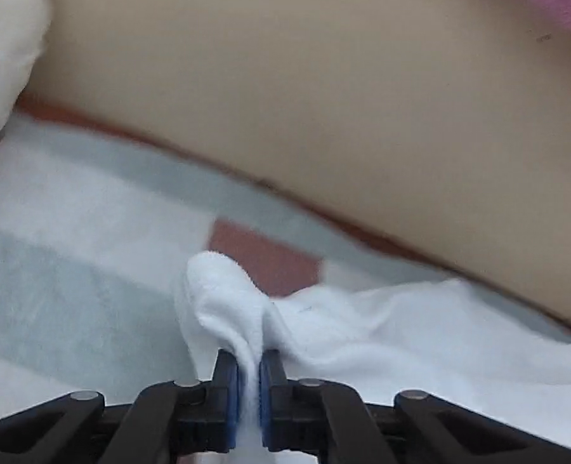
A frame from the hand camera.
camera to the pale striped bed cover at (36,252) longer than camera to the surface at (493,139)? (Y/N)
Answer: N
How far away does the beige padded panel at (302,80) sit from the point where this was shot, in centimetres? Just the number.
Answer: 26.6
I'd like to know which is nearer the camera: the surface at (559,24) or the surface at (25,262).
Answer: surface at (25,262)
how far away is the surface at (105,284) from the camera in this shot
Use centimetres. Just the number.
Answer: 19.9
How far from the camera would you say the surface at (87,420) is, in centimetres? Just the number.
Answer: 8.0
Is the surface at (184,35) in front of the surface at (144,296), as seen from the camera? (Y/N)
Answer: N
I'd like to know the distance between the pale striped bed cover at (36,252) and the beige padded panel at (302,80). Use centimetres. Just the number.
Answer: 17.2
